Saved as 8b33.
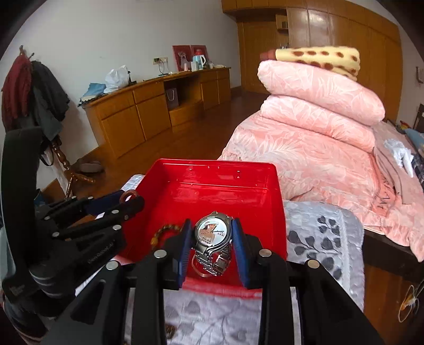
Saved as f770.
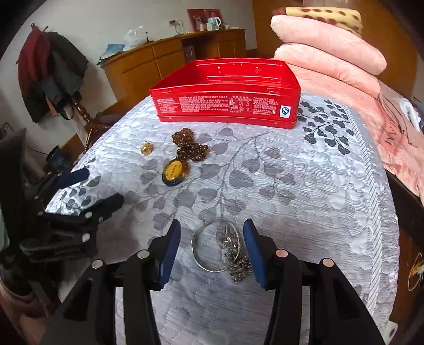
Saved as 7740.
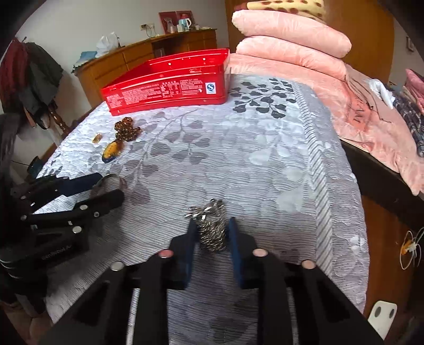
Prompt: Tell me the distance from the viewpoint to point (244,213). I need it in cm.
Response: 13.0

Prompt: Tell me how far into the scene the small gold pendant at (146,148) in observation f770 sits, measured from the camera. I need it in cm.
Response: 23.0

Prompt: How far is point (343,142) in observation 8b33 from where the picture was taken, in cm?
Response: 56.9

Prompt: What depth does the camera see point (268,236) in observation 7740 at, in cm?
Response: 11.5

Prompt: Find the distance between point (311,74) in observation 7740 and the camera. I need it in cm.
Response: 54.0

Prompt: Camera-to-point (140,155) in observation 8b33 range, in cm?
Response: 144.6

